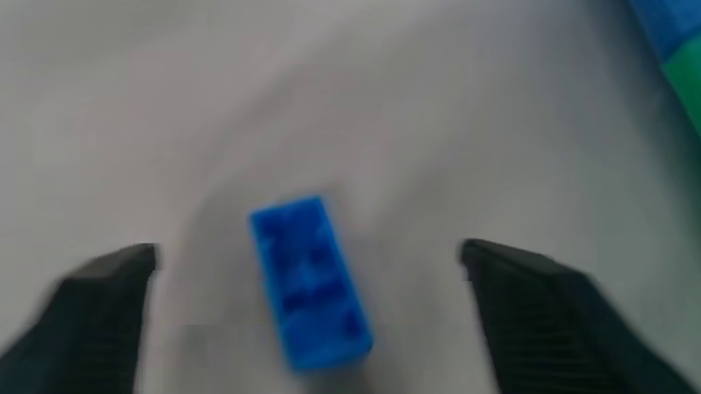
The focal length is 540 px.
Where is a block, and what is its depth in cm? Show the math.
Pixel: (313, 283)
Opposite edges: (268, 297), (350, 273)
Span in the image = √((350 − 268)² + (297 − 273)²) = 85 px
True span ≈ 1.6 cm
Distance from the camera = focal length × true span ÷ span in the image = 540 × 1.6 ÷ 85 = 10.2 cm
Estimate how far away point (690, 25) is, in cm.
12.4
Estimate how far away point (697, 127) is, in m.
0.122
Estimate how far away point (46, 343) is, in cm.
6.5
